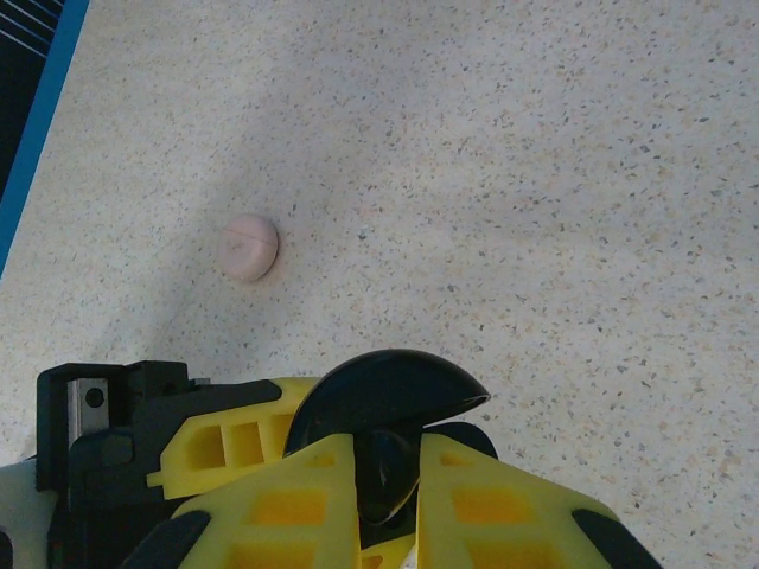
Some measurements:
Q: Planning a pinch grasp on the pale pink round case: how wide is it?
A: 1.7 in
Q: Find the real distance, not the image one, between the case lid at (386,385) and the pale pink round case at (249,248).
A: 9.7 in
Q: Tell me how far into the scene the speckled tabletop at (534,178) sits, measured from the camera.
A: 10.3 in
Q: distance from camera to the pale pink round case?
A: 12.7 in
